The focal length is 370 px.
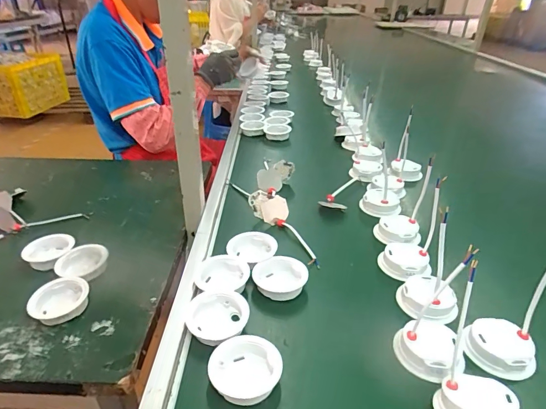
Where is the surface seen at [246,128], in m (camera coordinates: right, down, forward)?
(-0.073, -0.208, 1.009)

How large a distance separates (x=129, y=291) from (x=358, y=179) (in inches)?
19.56

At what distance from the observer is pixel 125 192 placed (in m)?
0.766

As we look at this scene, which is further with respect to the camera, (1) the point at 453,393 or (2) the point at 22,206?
(2) the point at 22,206

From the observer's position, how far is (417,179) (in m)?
0.795

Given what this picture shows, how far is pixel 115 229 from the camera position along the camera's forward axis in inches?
26.05

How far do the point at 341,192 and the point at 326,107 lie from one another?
0.622m

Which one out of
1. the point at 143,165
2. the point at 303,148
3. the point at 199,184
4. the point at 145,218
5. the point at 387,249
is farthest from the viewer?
the point at 303,148

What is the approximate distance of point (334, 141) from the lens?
3.295 ft

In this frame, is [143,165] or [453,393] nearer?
[453,393]

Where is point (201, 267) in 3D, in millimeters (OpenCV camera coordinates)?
(-98, 87, 504)

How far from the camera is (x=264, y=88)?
1.390 m

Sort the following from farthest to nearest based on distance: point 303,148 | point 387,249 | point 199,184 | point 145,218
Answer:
point 303,148 → point 145,218 → point 199,184 → point 387,249

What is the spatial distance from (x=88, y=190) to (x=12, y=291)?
29.0 cm

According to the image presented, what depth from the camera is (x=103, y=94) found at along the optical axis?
913 mm

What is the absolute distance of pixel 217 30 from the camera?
8.002 ft

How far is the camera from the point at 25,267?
594mm

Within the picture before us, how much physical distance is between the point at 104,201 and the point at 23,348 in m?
0.357

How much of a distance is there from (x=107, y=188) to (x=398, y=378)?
66.6 cm

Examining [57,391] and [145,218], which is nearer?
[57,391]

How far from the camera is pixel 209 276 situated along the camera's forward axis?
512 millimetres

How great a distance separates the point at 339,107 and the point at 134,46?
636 millimetres

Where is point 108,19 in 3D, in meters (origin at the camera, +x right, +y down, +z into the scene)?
(-0.413, -0.465, 0.918)
